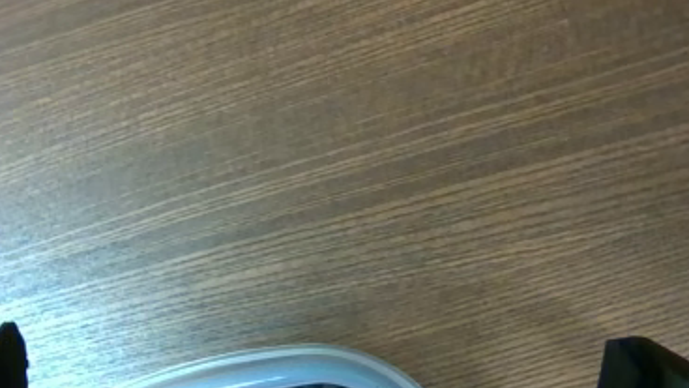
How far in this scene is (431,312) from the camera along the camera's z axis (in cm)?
24.8

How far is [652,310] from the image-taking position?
0.232 metres

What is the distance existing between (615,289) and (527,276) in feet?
0.104

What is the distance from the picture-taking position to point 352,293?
255 millimetres

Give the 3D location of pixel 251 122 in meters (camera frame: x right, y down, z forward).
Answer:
(-0.042, -0.033, 0.274)

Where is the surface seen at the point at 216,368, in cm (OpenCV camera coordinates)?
(-4.0, 5.4, 19.2)

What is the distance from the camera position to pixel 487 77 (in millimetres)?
255

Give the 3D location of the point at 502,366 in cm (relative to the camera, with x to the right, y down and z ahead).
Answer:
(6.0, 6.5, 23.9)

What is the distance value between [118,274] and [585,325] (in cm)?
19.8

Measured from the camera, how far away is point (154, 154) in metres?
0.282

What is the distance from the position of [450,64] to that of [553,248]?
86mm

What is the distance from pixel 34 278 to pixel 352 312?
6.06 inches

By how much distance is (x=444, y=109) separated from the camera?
25.7cm

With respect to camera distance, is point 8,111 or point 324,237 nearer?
point 324,237

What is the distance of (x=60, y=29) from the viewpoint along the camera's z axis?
0.303m

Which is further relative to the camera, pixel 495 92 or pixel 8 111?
pixel 8 111

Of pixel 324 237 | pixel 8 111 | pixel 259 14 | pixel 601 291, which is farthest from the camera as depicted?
pixel 8 111

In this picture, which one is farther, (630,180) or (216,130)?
(216,130)

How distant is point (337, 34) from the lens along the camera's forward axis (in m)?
0.271

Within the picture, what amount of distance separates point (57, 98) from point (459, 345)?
0.224 metres

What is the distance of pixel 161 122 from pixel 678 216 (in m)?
0.222

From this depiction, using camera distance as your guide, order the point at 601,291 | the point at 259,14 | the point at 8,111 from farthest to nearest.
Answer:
1. the point at 8,111
2. the point at 259,14
3. the point at 601,291

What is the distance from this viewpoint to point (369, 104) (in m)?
0.264
